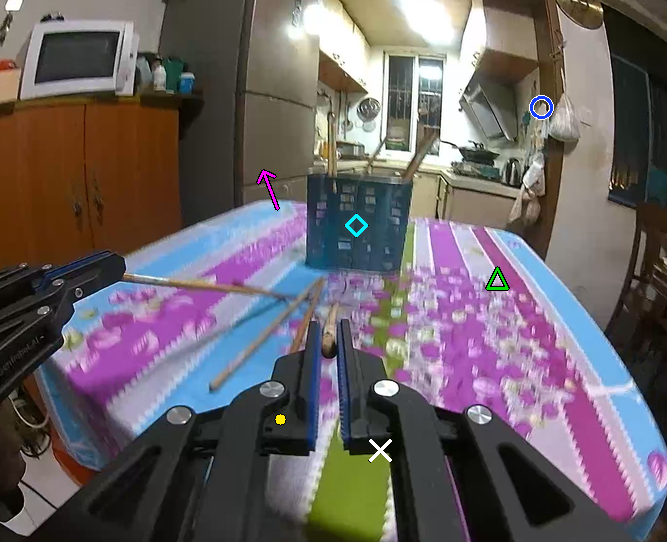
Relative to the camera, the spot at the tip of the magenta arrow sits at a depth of 110.3 cm.
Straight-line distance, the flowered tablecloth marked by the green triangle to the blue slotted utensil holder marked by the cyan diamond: 25.8 cm.
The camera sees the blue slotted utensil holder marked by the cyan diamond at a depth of 41.2 cm.
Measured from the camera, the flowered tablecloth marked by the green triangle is 44.8 cm away.
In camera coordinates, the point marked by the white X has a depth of 6.5 cm.
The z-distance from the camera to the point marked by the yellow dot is 6.9 cm.
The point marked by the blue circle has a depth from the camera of 118.5 cm.
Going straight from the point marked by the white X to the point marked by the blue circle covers 187.0 cm.
